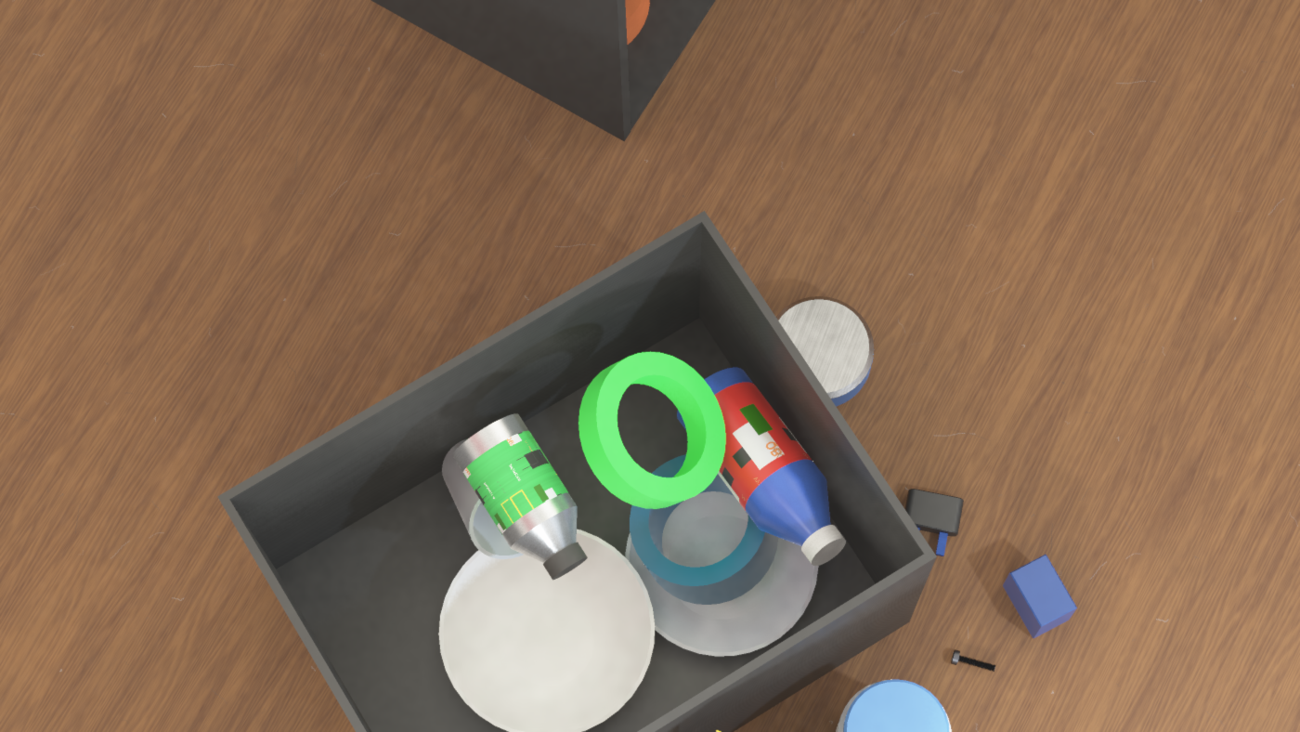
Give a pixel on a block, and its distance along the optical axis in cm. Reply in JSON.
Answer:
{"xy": [1039, 596], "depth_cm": 194.0}

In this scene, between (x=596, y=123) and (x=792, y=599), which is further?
(x=596, y=123)

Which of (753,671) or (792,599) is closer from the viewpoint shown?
(753,671)

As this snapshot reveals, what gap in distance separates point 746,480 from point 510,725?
0.257 m

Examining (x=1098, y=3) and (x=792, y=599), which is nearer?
(x=792, y=599)

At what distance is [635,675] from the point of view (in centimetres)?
192.9

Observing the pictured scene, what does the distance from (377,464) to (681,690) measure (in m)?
0.290

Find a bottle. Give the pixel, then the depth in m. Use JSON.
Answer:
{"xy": [523, 494], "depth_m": 1.838}

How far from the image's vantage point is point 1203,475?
2015 millimetres

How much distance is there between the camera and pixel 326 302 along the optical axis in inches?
81.31

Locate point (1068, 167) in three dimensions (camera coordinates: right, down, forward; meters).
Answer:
(0.340, -0.161, 2.094)

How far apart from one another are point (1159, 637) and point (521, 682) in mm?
490

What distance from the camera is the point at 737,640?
195.9 centimetres

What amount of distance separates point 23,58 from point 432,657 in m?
0.613

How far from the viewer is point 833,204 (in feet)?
6.844

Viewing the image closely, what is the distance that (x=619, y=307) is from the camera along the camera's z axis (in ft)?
6.275

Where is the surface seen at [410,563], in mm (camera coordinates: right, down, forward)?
(-185, 153, 1997)

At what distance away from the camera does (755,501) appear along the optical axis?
6.114 feet

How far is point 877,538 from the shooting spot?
6.199ft
